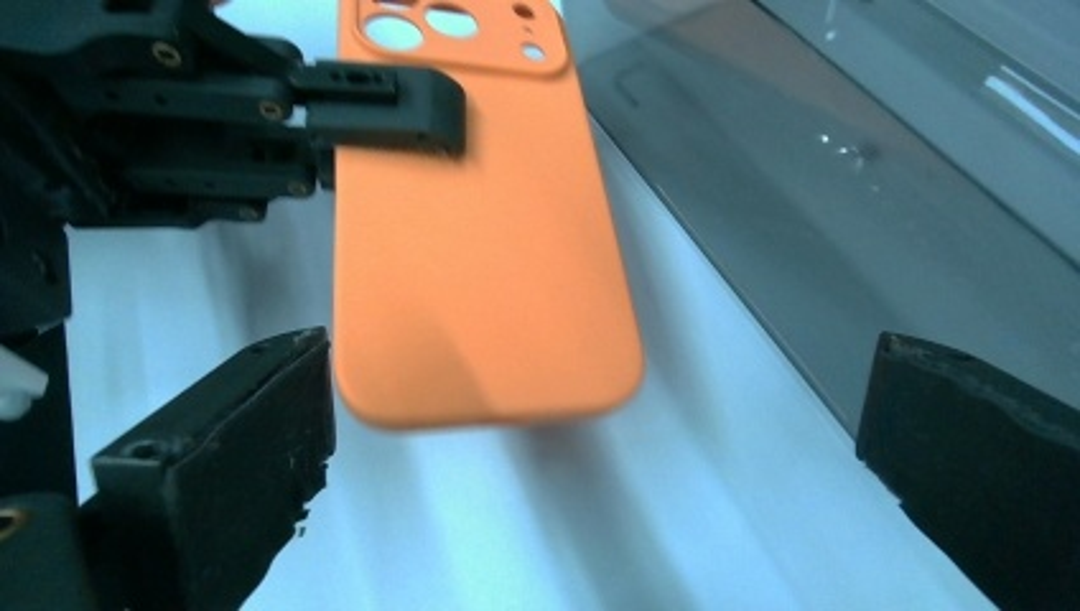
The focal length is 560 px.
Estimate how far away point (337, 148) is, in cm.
14.4
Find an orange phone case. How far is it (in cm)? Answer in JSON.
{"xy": [485, 324], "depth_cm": 13.3}
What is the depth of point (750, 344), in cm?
18.7
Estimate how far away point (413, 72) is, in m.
0.14
